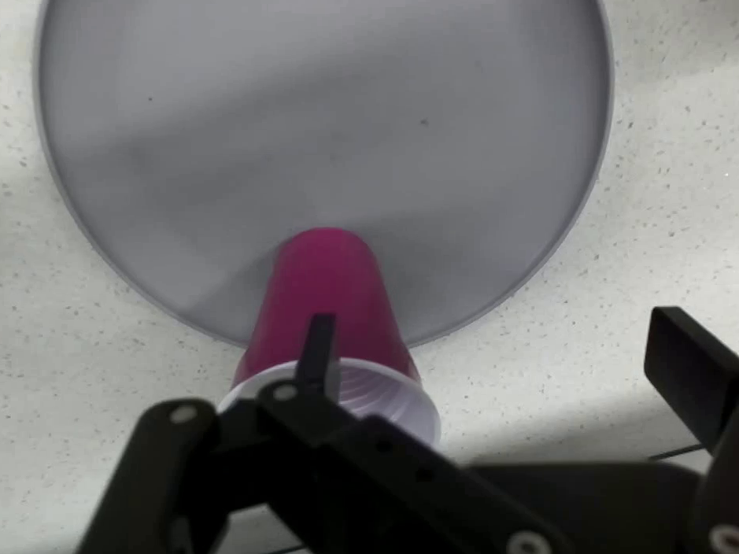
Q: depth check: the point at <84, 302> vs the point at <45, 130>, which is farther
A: As for the point at <84, 302> and the point at <45, 130>, the farther away is the point at <84, 302>.
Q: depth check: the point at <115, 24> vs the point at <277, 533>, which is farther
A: As for the point at <115, 24> and the point at <277, 533>, the farther away is the point at <277, 533>.
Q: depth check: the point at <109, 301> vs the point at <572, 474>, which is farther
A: As for the point at <109, 301> and the point at <572, 474>, the farther away is the point at <109, 301>.
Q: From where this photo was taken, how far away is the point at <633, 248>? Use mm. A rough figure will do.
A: The point at <633, 248> has a depth from the camera of 341 mm.
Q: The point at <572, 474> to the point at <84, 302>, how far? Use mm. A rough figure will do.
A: The real-world distance between the point at <572, 474> and the point at <84, 302> is approximately 310 mm.
